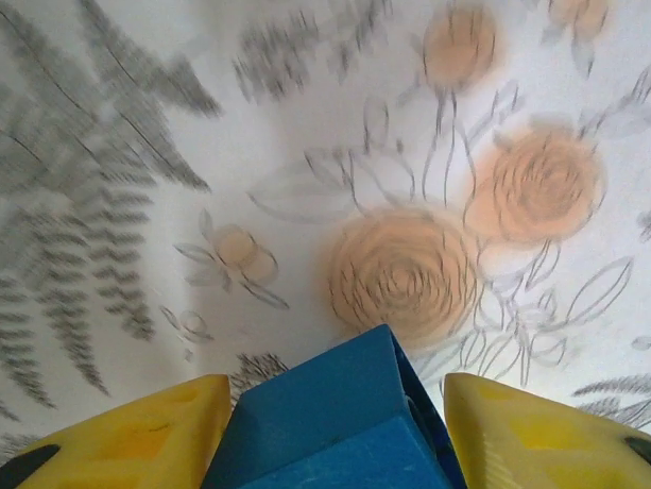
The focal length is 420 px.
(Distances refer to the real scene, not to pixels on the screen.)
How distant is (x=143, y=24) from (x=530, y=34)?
0.300ft

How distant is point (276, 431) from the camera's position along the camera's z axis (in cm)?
8.0

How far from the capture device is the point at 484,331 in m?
0.107

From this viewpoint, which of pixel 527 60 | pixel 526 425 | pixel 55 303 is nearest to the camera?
pixel 526 425

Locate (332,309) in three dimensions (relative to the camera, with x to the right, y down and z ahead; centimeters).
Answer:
(0.2, 1.7, 10.9)

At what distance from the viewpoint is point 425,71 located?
0.097m

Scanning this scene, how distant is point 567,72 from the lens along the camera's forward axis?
0.308ft

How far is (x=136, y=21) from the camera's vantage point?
0.328ft

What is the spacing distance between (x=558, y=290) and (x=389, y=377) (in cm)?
5.4

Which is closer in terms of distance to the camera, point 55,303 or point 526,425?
point 526,425

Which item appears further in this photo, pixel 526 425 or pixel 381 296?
pixel 381 296

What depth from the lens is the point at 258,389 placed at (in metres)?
0.098

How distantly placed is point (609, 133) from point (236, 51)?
9.1cm

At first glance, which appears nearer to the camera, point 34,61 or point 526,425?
point 526,425

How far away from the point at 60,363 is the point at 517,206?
13.2 centimetres

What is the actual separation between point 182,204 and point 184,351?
0.133 ft

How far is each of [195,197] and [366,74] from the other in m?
0.052

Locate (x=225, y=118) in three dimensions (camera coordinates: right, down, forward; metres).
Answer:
(-0.025, -0.031, 0.102)

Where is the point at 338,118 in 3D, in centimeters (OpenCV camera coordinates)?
(0.3, -3.0, 10.0)

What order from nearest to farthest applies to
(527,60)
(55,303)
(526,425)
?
(526,425)
(527,60)
(55,303)

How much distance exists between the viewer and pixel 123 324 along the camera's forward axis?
0.115 metres

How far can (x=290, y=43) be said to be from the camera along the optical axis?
0.321ft

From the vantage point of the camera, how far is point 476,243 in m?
0.103
